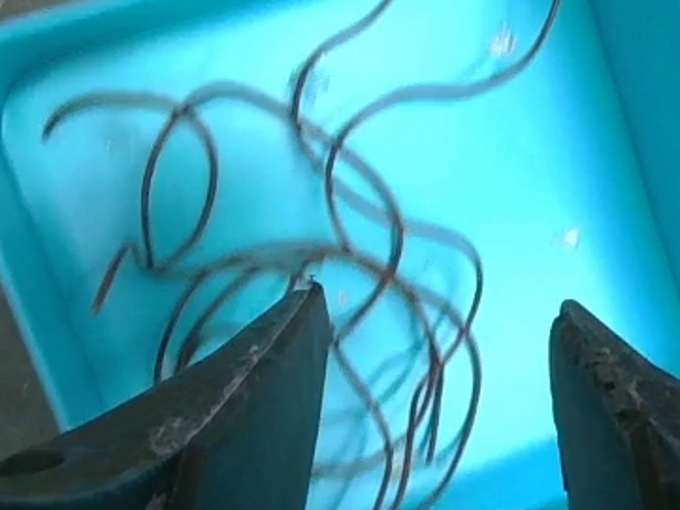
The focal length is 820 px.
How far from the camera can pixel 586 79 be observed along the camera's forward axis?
10.12 inches

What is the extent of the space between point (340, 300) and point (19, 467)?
181 mm

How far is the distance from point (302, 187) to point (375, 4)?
2.37 inches

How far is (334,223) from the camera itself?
0.819 ft

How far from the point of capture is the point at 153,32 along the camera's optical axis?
237 mm

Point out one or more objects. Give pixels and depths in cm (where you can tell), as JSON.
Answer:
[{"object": "teal tray", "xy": [603, 162], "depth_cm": 26.1}, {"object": "dark reddish-brown cord", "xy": [300, 256]}]

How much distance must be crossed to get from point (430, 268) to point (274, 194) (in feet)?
0.18

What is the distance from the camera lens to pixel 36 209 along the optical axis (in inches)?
9.34

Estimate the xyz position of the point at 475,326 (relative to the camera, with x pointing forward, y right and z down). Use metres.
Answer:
(0.261, 0.044, 0.023)

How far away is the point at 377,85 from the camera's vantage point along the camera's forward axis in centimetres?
24.8

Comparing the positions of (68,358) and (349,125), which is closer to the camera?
(68,358)

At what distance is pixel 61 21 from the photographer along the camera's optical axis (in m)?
0.18

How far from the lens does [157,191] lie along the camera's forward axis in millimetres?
242

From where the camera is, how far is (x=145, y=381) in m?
0.25

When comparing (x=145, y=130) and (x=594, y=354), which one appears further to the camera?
(x=145, y=130)

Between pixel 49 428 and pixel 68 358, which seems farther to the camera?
pixel 49 428

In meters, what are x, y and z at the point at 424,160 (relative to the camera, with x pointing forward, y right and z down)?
(0.253, 0.027, -0.030)

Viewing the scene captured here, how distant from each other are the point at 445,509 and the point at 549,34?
0.16m
